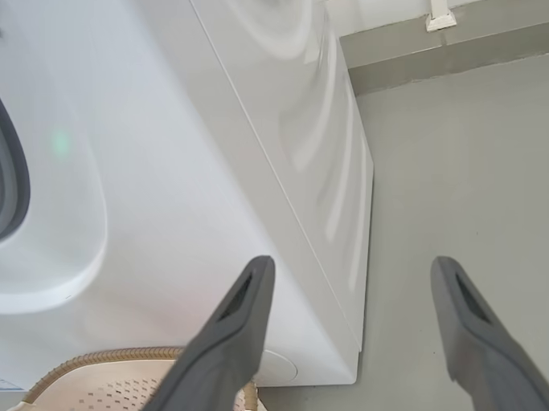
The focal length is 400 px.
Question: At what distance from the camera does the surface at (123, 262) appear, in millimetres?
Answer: around 326 millimetres

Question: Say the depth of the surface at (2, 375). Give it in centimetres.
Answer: around 57.2 centimetres

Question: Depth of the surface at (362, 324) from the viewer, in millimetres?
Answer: around 463 millimetres

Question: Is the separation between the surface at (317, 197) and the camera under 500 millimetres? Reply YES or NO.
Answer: YES

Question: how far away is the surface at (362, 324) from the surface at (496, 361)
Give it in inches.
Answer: around 16.5 inches

